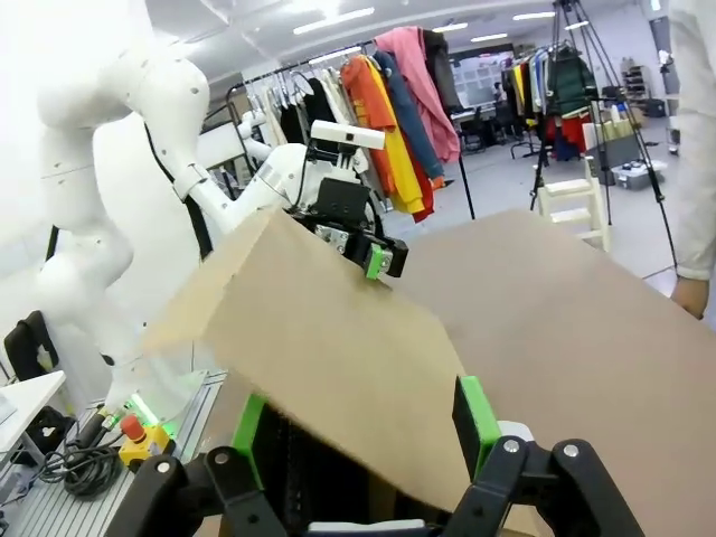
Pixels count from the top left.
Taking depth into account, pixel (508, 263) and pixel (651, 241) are 2.2 m apart.
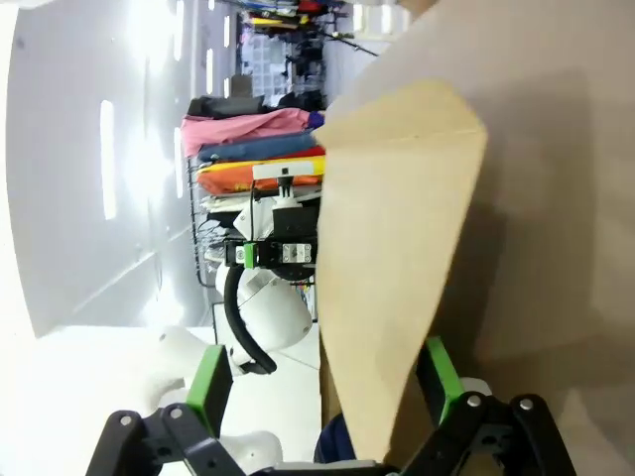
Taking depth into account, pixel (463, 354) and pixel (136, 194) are 4.0 m apart.
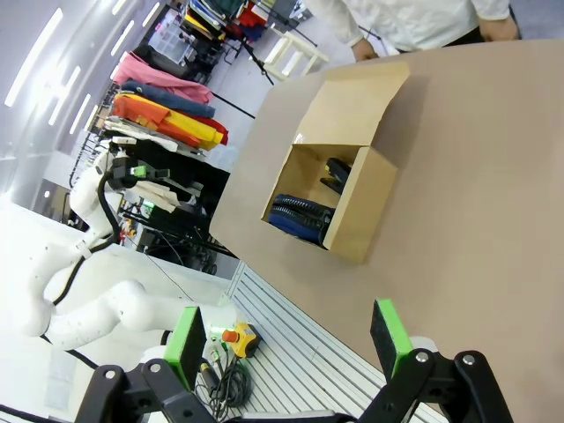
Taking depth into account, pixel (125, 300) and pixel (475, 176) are 0.9 m apart.
